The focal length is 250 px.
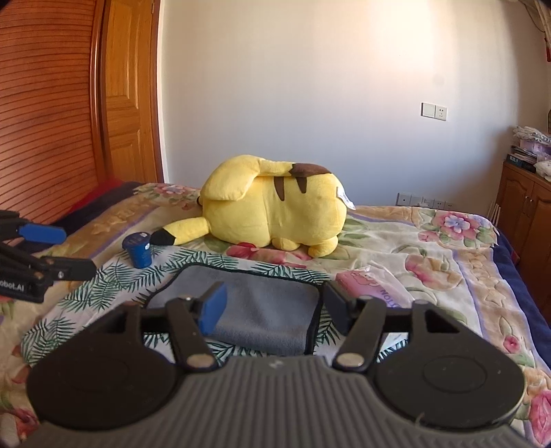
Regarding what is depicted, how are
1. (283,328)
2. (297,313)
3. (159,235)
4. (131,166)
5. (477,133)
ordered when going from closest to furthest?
1. (283,328)
2. (297,313)
3. (159,235)
4. (477,133)
5. (131,166)

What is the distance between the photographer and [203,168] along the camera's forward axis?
1830mm

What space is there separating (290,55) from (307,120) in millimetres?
438

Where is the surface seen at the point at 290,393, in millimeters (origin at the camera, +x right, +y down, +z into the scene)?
(3, 35, 46)

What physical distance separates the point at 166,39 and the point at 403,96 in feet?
5.686

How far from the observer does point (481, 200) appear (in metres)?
1.302

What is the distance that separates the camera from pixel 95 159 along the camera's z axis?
2.574 ft

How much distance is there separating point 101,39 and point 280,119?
45.55 inches

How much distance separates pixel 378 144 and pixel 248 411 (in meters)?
1.600

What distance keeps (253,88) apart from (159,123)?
2.614 ft

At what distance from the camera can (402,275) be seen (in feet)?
1.790

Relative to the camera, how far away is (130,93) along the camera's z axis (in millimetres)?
1373

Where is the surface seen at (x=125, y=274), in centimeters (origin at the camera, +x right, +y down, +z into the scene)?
(-34.2, 11.0, 49.9)

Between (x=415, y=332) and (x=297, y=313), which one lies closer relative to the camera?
(x=415, y=332)

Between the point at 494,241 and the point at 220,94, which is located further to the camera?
the point at 220,94

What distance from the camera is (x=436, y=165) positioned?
4.394 feet

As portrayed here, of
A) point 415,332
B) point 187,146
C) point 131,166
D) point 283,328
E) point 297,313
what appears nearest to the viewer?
point 415,332

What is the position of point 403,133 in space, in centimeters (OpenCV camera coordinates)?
(76.3, -55.4, 133.5)

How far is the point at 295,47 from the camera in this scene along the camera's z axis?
1.285 meters

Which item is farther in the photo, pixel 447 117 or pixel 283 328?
pixel 447 117

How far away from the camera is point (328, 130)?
1470mm

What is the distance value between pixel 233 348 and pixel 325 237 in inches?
14.16

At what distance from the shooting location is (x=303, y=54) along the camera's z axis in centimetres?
129.6
